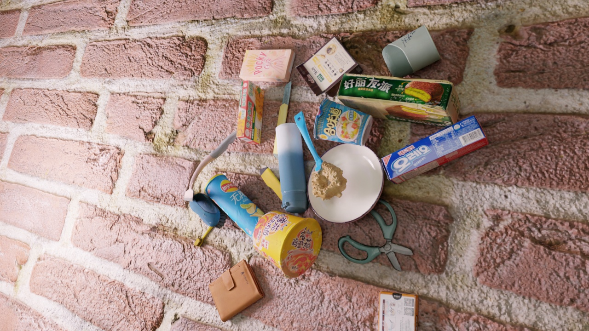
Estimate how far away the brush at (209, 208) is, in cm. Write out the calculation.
Edge pixels: (193, 195), (222, 225)
Actual span across the view: about 11.1 cm
Apparent span = sqrt((222 - 193)^2 + (225 - 195)^2) = 42 px
Focal length: about 420 px
Depth = focal length * actual span / apparent span = 420 * 11.1 / 42 = 111.0 cm
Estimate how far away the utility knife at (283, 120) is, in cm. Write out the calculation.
Edge pixels: (288, 82), (274, 157)
Actual span across the view: about 20.1 cm
Apparent span = sqrt((288 - 274)^2 + (157 - 82)^2) = 76 px
Depth = focal length * actual span / apparent span = 420 * 20.1 / 76 = 111.1 cm
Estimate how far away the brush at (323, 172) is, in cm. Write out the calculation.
Edge pixels: (302, 112), (323, 200)
Actual span across the view: about 21.0 cm
Apparent span = sqrt((323 - 302)^2 + (200 - 112)^2) = 90 px
Depth = focal length * actual span / apparent span = 420 * 21.0 / 90 = 98.0 cm
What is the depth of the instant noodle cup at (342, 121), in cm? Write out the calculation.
Edge pixels: (315, 116), (368, 136)
Actual span across the view: about 12.6 cm
Apparent span = sqrt((368 - 315)^2 + (136 - 116)^2) = 57 px
Depth = focal length * actual span / apparent span = 420 * 12.6 / 57 = 92.8 cm
